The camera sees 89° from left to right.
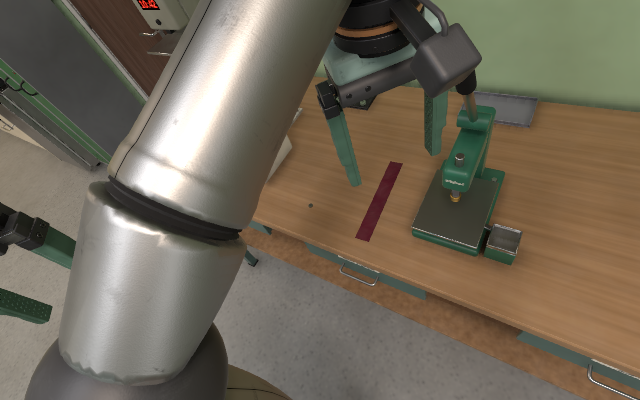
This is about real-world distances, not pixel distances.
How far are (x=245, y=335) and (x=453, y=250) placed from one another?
1298 millimetres

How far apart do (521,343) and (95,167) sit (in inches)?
134.28

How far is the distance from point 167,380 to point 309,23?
16.0cm

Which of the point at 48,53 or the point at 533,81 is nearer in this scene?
the point at 533,81

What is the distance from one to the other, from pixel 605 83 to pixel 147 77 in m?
2.437

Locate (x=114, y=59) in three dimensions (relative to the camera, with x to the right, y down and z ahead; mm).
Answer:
(-1408, -963, 2244)

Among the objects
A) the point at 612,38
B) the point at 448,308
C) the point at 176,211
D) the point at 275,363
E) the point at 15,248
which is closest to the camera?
the point at 176,211

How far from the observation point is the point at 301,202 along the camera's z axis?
100.8 centimetres

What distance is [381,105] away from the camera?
1166 millimetres

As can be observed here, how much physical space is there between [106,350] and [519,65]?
3.788 ft

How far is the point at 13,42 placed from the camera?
189.3cm

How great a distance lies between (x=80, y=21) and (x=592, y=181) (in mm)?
2719

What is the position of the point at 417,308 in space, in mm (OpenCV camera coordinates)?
(395, 439, 1325)

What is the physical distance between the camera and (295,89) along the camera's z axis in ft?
0.479

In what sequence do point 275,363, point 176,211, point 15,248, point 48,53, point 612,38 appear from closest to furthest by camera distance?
point 176,211 → point 612,38 → point 275,363 → point 48,53 → point 15,248

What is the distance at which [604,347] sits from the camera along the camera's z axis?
0.616 meters

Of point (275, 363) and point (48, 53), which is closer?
point (275, 363)

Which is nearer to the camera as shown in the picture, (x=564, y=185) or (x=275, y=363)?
(x=564, y=185)

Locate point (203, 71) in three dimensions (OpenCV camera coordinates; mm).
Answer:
(-45, -50, 127)

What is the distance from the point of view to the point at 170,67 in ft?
0.439

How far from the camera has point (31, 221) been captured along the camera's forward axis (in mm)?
247

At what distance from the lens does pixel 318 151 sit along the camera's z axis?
111.6cm

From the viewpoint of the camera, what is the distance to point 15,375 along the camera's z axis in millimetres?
1938
